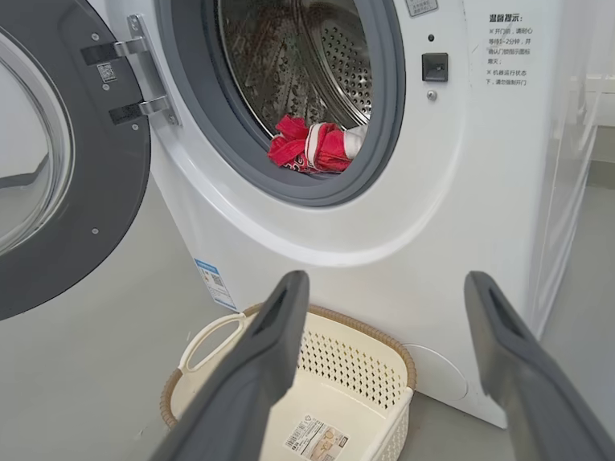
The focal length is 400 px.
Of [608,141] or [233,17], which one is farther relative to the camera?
[608,141]

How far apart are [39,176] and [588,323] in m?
0.844

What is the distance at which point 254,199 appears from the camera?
59.1cm

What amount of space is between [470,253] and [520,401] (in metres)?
0.324

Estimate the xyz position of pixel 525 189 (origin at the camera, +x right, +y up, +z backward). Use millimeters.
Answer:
(176, 34, -300)

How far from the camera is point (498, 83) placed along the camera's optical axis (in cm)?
27.6

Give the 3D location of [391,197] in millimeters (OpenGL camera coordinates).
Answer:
(90, 36, -423)

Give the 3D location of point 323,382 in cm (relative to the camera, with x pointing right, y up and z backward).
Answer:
(2.5, -25.0, -63.8)

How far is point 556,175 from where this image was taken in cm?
32.7

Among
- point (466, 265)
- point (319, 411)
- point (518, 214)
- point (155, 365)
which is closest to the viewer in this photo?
point (518, 214)

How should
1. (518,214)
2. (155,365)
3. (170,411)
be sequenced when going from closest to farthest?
(518,214)
(170,411)
(155,365)

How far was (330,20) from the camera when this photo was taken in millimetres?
780

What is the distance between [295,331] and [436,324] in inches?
15.85

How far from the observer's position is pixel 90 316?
96.2 centimetres

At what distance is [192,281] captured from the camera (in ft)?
3.248

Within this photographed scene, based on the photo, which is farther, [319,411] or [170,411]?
[319,411]

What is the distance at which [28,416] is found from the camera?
743 millimetres

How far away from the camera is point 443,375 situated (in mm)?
495

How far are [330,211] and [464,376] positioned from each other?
0.272m

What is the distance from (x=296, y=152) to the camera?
56.6 centimetres

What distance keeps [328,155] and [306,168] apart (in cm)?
4.4

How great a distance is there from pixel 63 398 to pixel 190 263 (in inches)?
15.53

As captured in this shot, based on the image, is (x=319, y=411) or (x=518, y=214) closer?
(x=518, y=214)
